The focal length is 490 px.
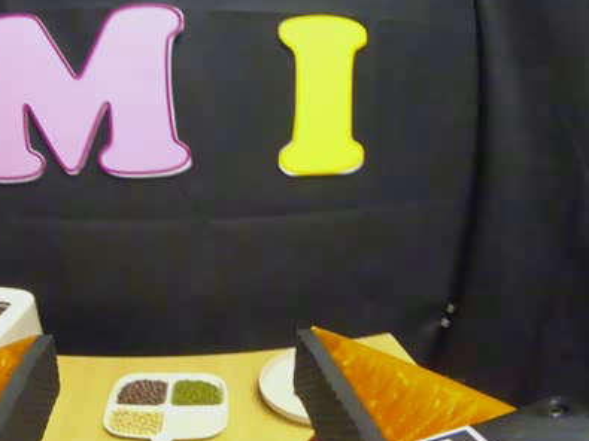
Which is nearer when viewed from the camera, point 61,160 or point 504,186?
point 61,160

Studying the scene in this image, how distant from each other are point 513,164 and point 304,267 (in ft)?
1.471

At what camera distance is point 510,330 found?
34.74 inches

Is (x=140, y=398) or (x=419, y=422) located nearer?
(x=419, y=422)

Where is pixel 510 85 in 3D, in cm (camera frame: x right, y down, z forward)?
(43.0, -26.0, 82.7)

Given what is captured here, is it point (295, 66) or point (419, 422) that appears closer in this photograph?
point (419, 422)

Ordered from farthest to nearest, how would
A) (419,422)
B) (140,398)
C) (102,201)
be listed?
1. (102,201)
2. (140,398)
3. (419,422)

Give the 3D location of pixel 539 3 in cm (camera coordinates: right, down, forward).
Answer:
(48.6, -40.5, 72.7)

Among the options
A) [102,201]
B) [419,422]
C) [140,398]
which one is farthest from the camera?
[102,201]

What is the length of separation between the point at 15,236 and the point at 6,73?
1.035 feet

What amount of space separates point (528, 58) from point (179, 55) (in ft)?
2.098

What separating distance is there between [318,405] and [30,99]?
0.726 meters

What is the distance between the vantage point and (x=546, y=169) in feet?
2.623

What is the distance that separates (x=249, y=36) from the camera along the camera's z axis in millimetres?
717

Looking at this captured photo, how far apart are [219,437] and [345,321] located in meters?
0.433

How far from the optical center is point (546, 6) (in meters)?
0.716

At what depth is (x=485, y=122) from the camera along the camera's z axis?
89.0 centimetres

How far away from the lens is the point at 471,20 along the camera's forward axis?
83.5cm

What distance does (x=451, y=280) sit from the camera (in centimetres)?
98.6

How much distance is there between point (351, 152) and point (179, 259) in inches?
14.13

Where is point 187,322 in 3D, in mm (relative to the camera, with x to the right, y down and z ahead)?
(-182, 213, 838)

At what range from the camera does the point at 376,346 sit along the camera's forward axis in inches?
29.48

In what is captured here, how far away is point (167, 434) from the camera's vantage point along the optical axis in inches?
20.83
